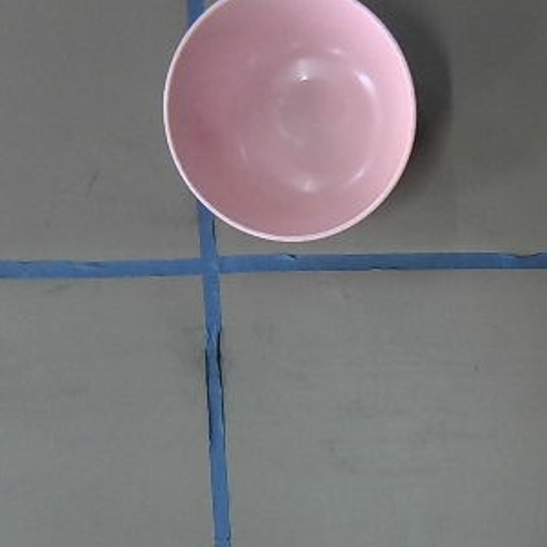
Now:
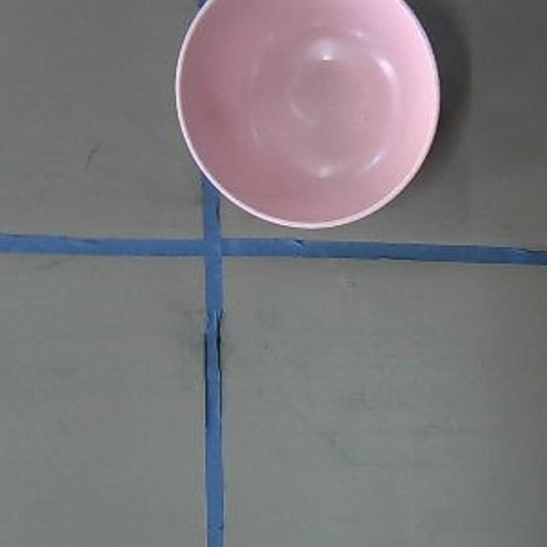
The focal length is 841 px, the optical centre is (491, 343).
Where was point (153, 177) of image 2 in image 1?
[150, 200]
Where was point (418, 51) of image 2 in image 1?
[394, 65]
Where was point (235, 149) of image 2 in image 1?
[224, 169]
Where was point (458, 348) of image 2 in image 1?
[451, 354]
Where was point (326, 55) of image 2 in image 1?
[307, 74]
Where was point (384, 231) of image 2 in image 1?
[373, 242]
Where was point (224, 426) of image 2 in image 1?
[227, 439]
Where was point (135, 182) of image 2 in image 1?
[133, 206]
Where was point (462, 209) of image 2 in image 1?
[448, 218]
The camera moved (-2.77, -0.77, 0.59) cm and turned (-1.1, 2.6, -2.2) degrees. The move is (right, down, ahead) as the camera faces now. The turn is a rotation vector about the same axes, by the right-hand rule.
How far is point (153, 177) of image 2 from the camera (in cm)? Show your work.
Match in image 1: (150, 200)
Lens distortion: small
Corrected for the turn = (150, 200) rotated by (1.1, -2.6, 2.2) degrees = (110, 166)
Disparity in x = 110 − 153 = -43 px
Pixels from centre = 110 − 491 = -381 px
Depth = (focal length × move right − pixels from centre × move ahead) ÷ disparity = (841 × (-2.77) − (-381) × 0.59) ÷ (-43) = (-2329.57 − (-224.79)) ÷ (-43) = -2104.78 ÷ (-43) = 48.9 cm
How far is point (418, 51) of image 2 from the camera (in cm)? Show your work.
Match in image 1: (394, 65)
Lens distortion: small
Corrected for the turn = (394, 65) rotated by (1.1, -2.6, 2.2) degrees = (366, 41)
Disparity in x = 366 − 418 = -52 px
Pixels from centre = 366 − 491 = -125 px
Depth = (focal length × move right − pixels from centre × move ahead) ÷ disparity = (841 × (-2.77) − (-125) × 0.59) ÷ (-52) = (-2329.57 − (-73.75)) ÷ (-52) = -2255.82 ÷ (-52) = 43.4 cm
